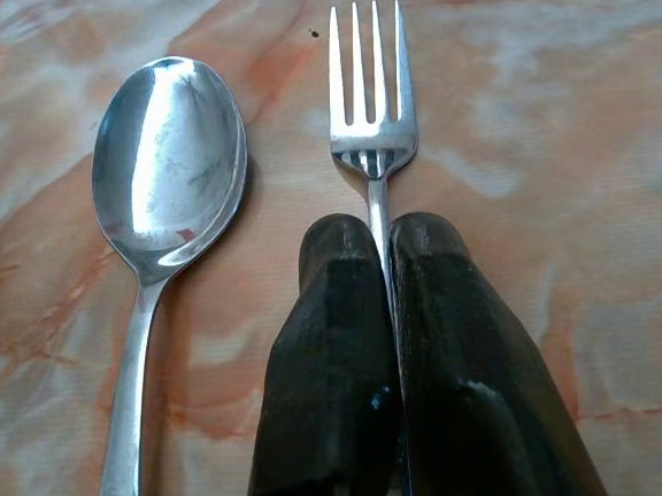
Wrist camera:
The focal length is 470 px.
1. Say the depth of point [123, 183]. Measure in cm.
11.7 cm
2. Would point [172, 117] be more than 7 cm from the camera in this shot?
yes
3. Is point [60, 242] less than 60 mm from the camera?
no
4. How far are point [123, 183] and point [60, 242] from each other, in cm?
2.2 cm
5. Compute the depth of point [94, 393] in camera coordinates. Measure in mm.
95 mm
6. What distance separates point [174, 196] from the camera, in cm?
11.4 cm
